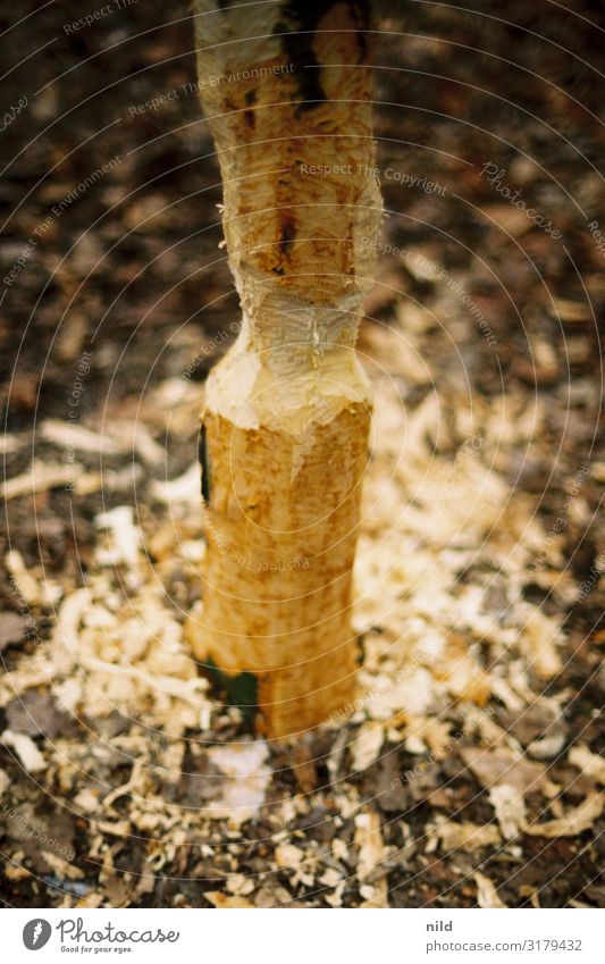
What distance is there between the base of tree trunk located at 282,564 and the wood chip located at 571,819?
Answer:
approx. 9.6 inches
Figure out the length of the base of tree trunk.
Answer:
approx. 8.5 inches
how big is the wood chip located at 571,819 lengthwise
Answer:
approx. 1.9 inches
